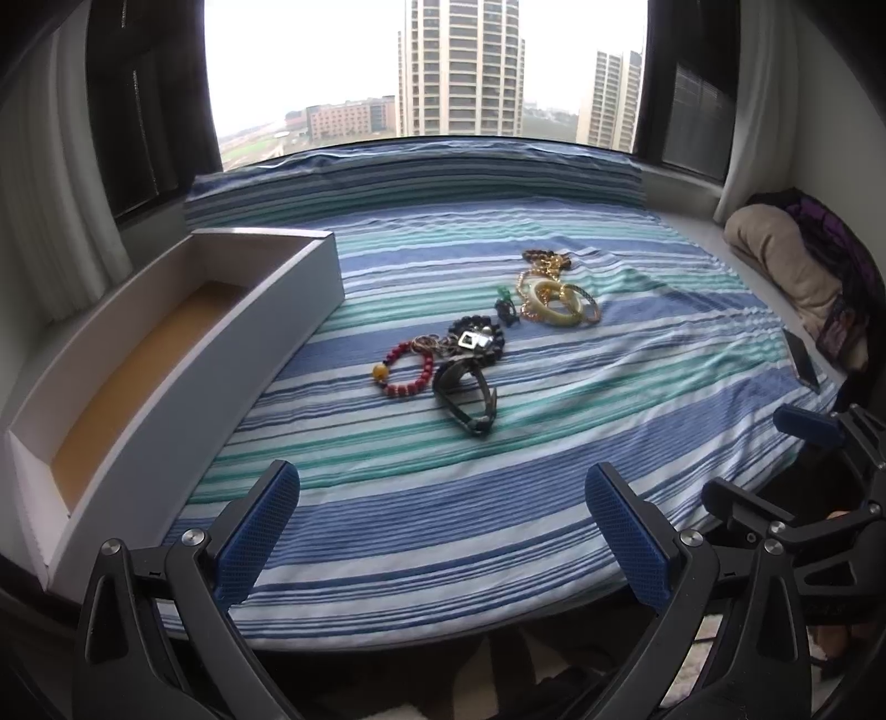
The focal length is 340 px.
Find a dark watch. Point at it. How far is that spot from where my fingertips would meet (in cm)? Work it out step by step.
Where the fingertips would meet: pixel (439, 457), depth ≈ 13.1 cm
Dark watch: pixel (447, 378), depth ≈ 33.0 cm
Ahead = object depth - fingertip depth = 33.0 - 13.1 = 19.9 cm
Right of the fingertips ≈ 0.7 cm
Down from the fingertips ≈ -2.5 cm
Total distance = √(ahead² + right² + down²) = √(19.9² + 0.7² + (-2.5)²) = 20.1 cm
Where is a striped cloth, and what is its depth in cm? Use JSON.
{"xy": [422, 531], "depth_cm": 24.5}
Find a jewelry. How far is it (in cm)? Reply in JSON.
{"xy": [380, 373], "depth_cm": 34.4}
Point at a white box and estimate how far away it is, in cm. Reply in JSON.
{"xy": [287, 273], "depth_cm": 32.7}
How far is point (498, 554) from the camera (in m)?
0.231
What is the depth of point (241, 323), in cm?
28.2
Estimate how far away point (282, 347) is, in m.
0.353
